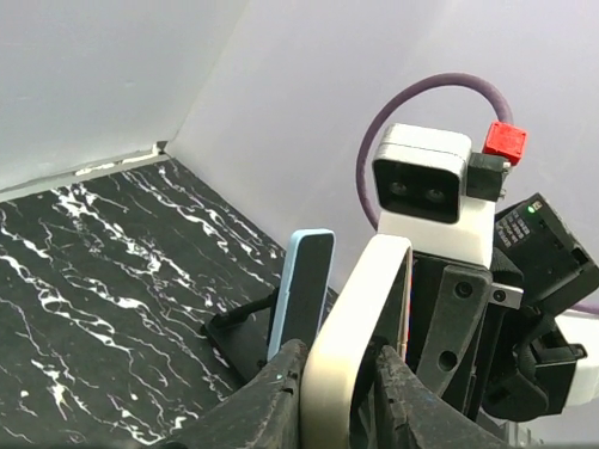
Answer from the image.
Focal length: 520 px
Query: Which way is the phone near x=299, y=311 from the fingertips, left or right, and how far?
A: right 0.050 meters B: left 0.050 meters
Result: B
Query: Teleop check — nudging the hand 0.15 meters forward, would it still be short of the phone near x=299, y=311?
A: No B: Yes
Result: B
